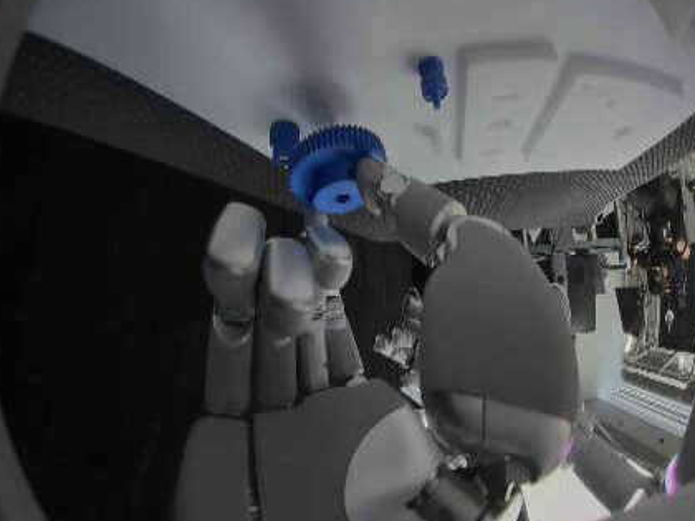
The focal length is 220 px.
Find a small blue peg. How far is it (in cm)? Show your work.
Position in the image: (431, 78)
Endpoints: (428, 57), (438, 107)
Size in pixels = sqrt((438 - 428)**2 + (107 - 57)**2) = 51 px
Real size ~ 2.3 cm
Depth = focal length * real size / size in pixels = 220 * 2.3 / 51 = 9.9 cm
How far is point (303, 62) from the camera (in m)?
0.10
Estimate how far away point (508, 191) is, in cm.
28.3
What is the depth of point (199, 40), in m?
0.07
